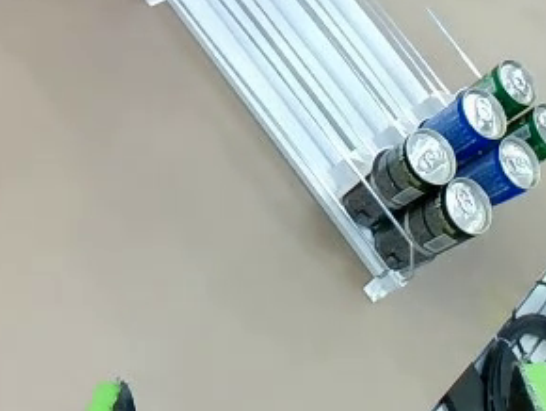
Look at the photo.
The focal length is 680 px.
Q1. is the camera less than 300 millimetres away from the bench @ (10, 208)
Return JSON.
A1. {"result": false}

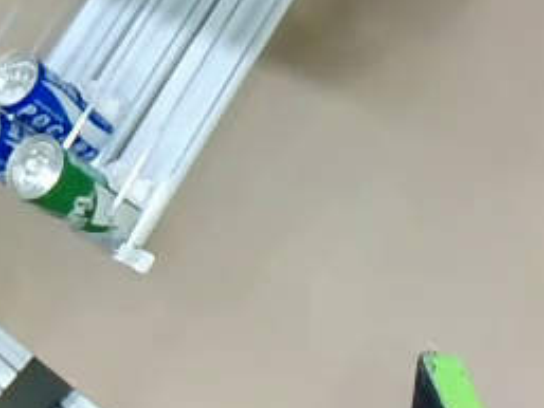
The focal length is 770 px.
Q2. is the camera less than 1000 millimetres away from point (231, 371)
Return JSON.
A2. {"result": true}

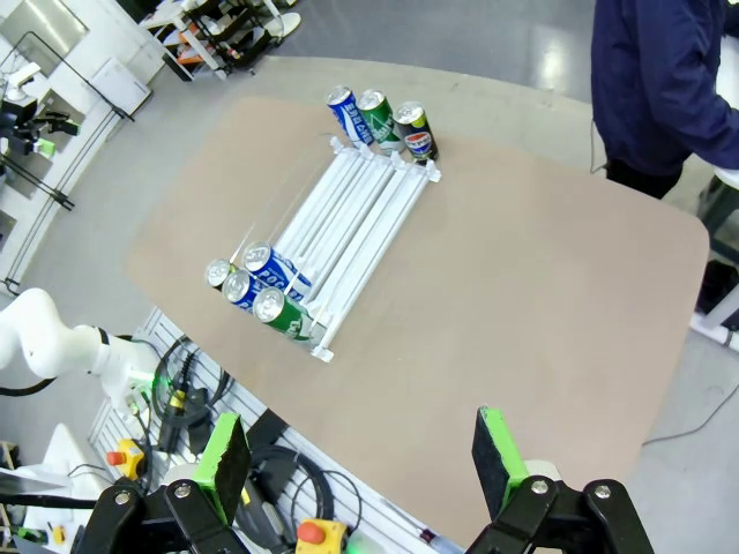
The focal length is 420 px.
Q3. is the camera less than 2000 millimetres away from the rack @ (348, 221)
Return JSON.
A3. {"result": true}

